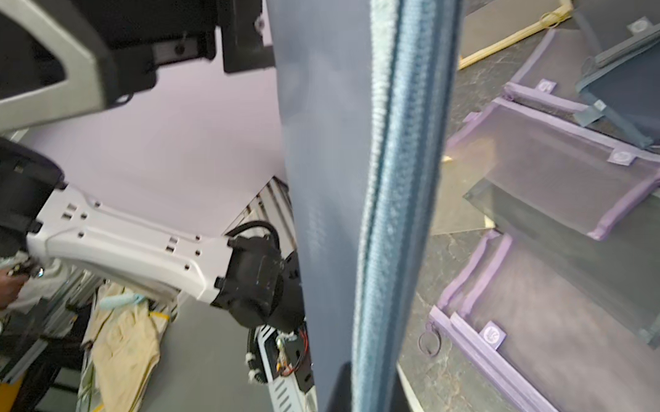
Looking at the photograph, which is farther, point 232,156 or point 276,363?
point 232,156

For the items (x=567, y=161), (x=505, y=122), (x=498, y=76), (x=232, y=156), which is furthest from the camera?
(x=232, y=156)

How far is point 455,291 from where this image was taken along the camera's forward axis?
1.487ft

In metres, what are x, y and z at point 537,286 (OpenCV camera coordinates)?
(0.200, 0.071, 0.396)

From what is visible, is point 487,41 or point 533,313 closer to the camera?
point 533,313

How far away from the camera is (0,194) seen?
410mm

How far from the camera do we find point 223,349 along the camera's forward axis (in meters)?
0.687

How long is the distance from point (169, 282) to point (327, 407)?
1.445 feet

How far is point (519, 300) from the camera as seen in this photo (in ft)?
1.322

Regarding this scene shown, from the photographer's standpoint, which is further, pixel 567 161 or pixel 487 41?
pixel 487 41

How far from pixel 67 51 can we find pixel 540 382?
1.309ft

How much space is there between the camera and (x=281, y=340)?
22.98 inches

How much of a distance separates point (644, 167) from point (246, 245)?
1.432 feet

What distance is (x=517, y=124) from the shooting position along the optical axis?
488 millimetres

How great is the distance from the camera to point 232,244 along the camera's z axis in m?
0.523

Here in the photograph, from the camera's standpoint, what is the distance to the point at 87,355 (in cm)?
97.2

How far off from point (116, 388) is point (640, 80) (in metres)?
0.895

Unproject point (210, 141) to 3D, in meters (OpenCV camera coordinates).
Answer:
(-0.215, -0.114, 0.770)

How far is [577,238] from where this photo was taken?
387 millimetres

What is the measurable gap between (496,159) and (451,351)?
0.211 metres

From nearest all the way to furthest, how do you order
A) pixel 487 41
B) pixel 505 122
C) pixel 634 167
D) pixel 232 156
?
pixel 634 167 → pixel 505 122 → pixel 487 41 → pixel 232 156

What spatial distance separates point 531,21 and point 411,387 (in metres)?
0.475

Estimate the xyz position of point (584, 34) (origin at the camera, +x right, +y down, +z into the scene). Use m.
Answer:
(0.319, -0.199, 0.477)
